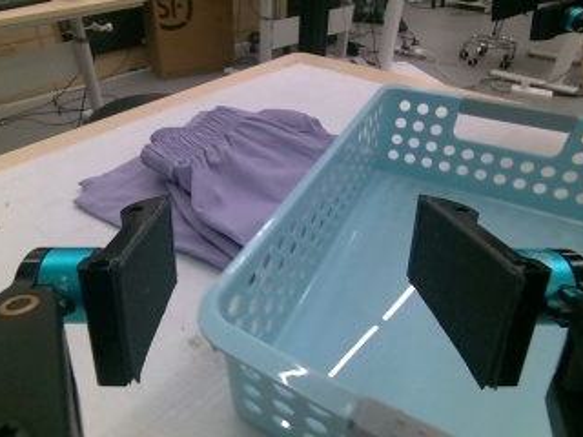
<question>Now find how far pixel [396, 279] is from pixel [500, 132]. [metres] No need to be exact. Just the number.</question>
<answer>0.30</answer>
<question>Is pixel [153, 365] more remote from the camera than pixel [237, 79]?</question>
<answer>no</answer>
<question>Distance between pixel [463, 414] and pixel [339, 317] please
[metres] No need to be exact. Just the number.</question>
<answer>0.08</answer>
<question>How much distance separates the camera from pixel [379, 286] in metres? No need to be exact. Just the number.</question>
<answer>0.28</answer>
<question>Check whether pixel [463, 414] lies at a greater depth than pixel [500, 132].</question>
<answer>no</answer>
